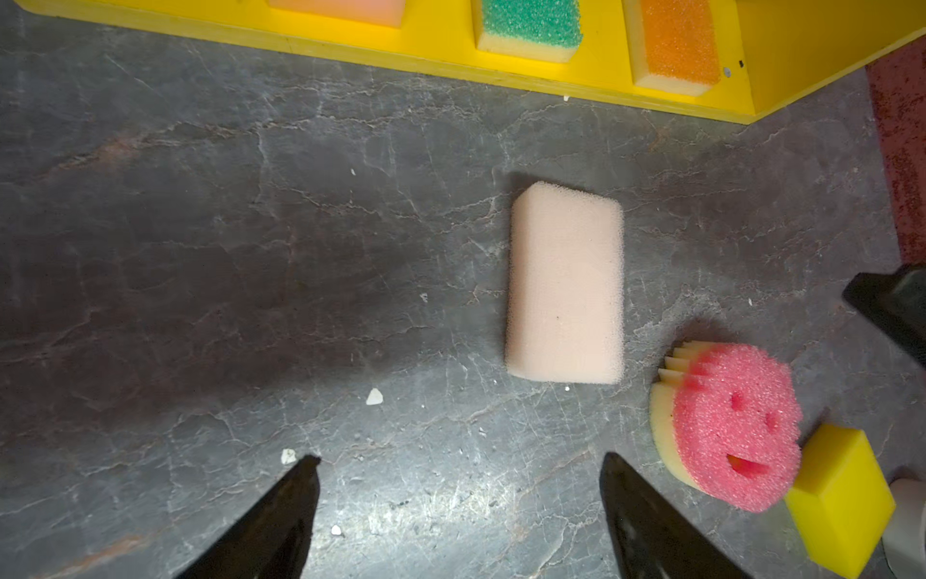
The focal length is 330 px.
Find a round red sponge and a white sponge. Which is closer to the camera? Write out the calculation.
Round red sponge: pixel (734, 408), depth ≈ 22.2 cm
White sponge: pixel (564, 344), depth ≈ 19.3 cm
Comparison: 19.3 < 22.2
Closer: white sponge
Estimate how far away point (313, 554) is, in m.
0.163
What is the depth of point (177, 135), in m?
0.165
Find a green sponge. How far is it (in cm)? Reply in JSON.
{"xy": [532, 29], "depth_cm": 20.5}
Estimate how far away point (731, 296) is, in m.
0.281
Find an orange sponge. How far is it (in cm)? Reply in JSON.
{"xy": [670, 27], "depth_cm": 24.7}
